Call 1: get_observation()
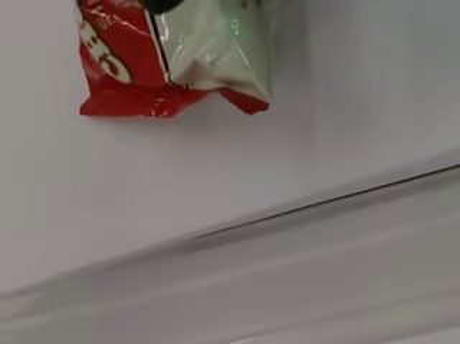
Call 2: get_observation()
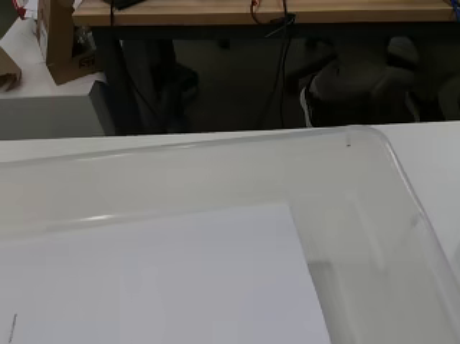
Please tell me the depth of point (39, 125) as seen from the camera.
1.300 meters

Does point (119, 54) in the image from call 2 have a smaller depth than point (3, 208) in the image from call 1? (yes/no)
No

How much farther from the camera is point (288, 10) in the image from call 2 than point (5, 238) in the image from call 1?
0.755 meters

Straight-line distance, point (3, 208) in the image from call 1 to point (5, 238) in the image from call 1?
0.014 meters

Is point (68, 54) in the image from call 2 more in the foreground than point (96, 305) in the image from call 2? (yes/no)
No

